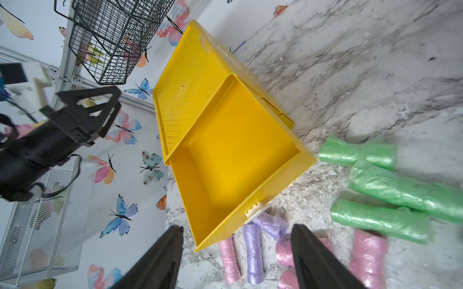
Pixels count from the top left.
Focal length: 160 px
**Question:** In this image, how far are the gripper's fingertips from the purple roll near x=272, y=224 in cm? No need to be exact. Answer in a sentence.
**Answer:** The straight-line distance between the gripper tips and the purple roll near x=272, y=224 is 27 centimetres.

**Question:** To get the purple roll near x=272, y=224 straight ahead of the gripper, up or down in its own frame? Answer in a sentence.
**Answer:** For pointing at the purple roll near x=272, y=224, the required vertical shift in the end effector's frame is down.

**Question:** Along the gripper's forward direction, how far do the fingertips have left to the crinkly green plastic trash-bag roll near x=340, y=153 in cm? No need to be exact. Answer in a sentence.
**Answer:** To be level with the crinkly green plastic trash-bag roll near x=340, y=153, the gripper must still advance 18 centimetres.

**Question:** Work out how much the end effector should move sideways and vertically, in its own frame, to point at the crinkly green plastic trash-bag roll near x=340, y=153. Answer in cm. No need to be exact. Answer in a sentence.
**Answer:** In the gripper frame, pointing the fingers straight at the crinkly green plastic trash-bag roll near x=340, y=153 calls for a shift of 18 centimetres right and 5 centimetres down.

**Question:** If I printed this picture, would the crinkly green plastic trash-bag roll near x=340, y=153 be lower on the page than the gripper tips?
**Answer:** No.

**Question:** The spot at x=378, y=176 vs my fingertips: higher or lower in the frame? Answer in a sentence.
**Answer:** In the frame, the spot at x=378, y=176 appears higher than the fingertips.

